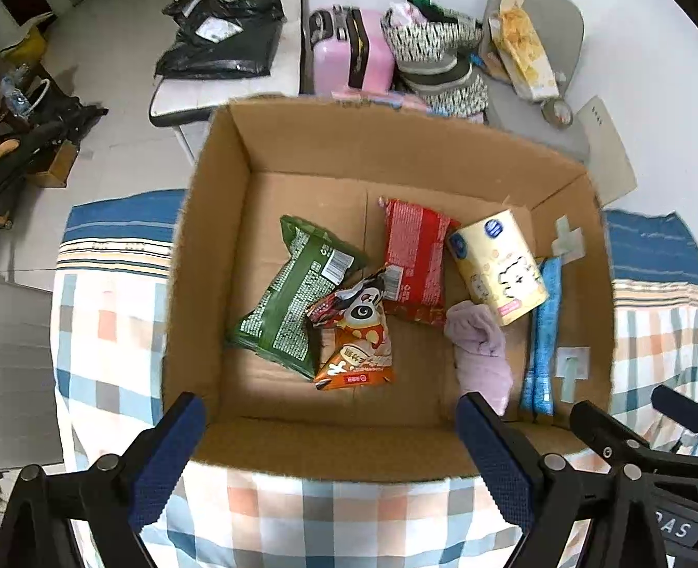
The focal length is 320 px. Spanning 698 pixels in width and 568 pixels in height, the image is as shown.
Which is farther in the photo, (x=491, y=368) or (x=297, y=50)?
(x=297, y=50)

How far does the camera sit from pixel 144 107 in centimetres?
113.6

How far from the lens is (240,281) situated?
279mm

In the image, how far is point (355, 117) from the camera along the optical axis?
22.3 cm

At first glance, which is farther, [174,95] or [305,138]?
[174,95]

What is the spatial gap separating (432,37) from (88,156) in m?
1.52

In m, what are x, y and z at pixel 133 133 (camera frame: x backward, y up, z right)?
(-1.102, 0.719, -0.975)

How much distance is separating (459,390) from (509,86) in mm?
993

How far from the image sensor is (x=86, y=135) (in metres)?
1.08

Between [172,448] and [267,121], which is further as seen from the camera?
[267,121]

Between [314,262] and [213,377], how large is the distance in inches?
4.94

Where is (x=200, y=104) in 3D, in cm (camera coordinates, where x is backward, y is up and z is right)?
(-67.1, 47.7, -37.8)

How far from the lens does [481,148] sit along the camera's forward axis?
24.3 cm

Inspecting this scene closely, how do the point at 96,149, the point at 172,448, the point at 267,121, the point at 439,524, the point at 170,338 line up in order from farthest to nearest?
the point at 96,149, the point at 439,524, the point at 267,121, the point at 170,338, the point at 172,448

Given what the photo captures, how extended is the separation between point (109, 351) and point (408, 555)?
0.38 m

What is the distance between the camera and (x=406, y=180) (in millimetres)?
308

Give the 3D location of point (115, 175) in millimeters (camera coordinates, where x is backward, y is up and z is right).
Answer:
(-1051, 493, -997)

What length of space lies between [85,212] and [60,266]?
0.244ft

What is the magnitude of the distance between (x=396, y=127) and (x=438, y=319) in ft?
0.56

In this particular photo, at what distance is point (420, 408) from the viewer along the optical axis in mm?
273

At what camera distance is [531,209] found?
0.33m

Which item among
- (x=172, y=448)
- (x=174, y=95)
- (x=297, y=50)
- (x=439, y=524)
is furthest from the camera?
(x=297, y=50)

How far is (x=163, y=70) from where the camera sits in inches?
24.84
